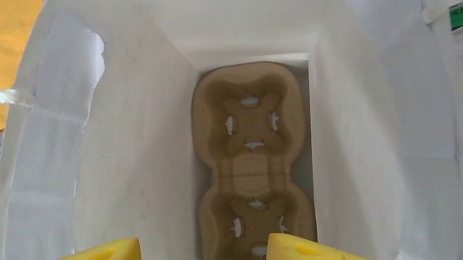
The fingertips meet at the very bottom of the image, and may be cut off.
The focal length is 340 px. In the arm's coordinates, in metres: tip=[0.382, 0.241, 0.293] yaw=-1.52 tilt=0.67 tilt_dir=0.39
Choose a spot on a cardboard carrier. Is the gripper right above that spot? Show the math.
Cardboard carrier: pixel (251, 185)
Going straight down, the gripper lands at: (269, 204)
Error right in the picture ≈ -0.015 m
Error up in the picture ≈ 0.019 m
Picture right, in the arm's axes = (cos(yaw), sin(yaw)) = (cos(-1.52), sin(-1.52)) = (0.051, -0.999)
Picture up, in the arm's axes = (-sin(yaw), cos(yaw)) = (0.999, 0.051)
Move = error right * picture right + error up * picture up = -0.015 * (0.051, -0.999) + 0.019 * (0.999, 0.051) = (0.018, 0.016) m
Goal = tip + move = (0.382, 0.241) + (0.018, 0.016) = (0.400, 0.257) m
Length of the move = sqrt(0.018^2 + 0.016^2) = 0.024 m
Lined up (within 0.02 m)? 0.024 >= 0.02, so no
